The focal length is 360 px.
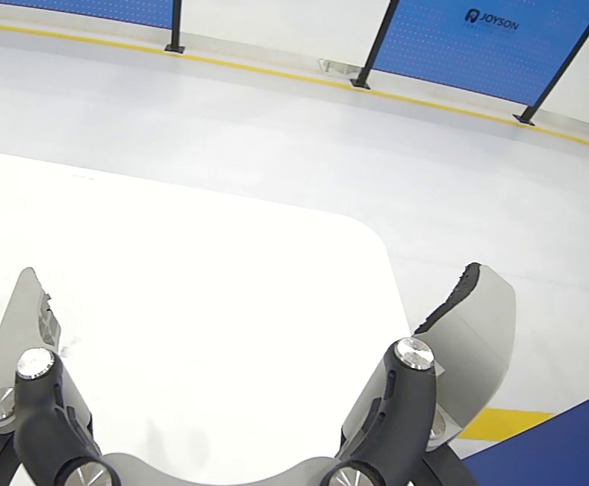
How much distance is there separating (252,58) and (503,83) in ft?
6.10

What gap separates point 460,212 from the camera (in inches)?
72.49

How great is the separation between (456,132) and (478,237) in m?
1.13

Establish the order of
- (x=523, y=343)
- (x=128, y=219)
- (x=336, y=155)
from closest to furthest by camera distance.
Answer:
(x=128, y=219) < (x=523, y=343) < (x=336, y=155)

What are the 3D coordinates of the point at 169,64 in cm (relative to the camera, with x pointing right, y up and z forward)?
(-81.3, 115.3, 224.3)

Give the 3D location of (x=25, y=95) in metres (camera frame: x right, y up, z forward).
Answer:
(-1.346, 0.738, 1.614)

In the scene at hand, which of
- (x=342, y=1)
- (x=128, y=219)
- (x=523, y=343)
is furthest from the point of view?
(x=342, y=1)

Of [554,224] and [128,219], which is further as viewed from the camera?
[554,224]

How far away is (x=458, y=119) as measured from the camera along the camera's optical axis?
2.78 meters

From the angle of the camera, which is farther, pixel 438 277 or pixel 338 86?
pixel 338 86

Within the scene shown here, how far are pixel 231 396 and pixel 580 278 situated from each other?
1974 millimetres

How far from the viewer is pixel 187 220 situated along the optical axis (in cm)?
37.8

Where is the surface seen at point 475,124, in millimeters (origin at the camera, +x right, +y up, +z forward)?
(1321, 865, 2793)

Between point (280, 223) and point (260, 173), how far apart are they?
4.129 feet

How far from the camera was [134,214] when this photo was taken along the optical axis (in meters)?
0.36

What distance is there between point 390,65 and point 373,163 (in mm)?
1108

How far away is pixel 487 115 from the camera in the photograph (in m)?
3.00

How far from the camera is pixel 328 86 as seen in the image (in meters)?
2.59

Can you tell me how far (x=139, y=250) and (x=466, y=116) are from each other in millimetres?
3067

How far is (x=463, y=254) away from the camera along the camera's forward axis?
63.26 inches

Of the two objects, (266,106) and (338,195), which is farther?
(266,106)

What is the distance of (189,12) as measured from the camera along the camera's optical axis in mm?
2240

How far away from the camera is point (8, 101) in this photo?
155.3cm
